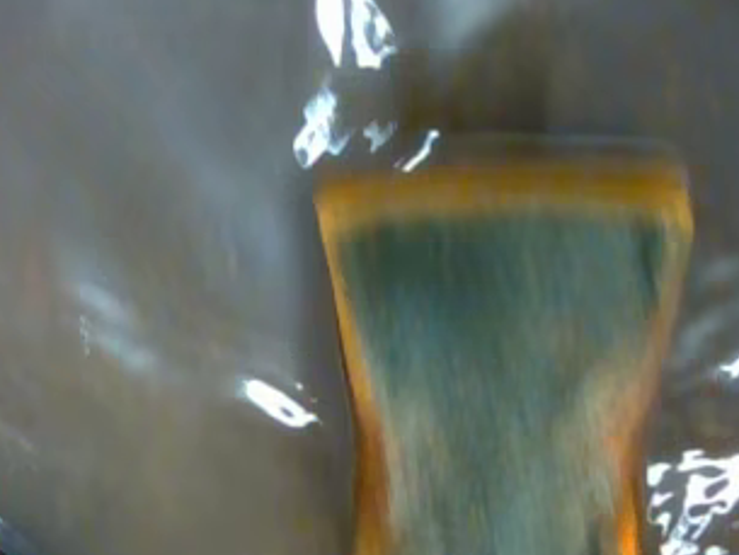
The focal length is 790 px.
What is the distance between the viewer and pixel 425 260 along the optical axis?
0.122 meters

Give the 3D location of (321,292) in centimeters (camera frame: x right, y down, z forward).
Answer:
(-0.8, 0.3, 14.3)

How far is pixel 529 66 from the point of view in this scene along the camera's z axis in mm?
129

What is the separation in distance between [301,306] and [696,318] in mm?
71

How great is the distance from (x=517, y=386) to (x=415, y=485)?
0.025 meters

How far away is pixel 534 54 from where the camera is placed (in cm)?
12.9

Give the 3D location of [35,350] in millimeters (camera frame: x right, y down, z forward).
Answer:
(-63, 14, 152)

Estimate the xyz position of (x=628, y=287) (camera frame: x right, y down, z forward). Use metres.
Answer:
(0.040, 0.002, 0.118)

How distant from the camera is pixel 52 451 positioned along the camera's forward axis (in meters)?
0.157

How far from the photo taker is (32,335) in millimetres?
151

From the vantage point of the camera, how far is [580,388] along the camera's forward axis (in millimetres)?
122

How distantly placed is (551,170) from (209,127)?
2.30 inches

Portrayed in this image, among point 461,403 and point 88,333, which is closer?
point 461,403

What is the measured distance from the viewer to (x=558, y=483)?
0.125 m

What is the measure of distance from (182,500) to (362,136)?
0.260 ft

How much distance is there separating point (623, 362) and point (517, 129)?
4.2 centimetres

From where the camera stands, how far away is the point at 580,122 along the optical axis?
0.131 metres

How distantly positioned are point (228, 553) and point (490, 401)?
68 millimetres

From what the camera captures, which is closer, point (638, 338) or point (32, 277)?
point (638, 338)

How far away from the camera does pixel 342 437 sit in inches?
5.86
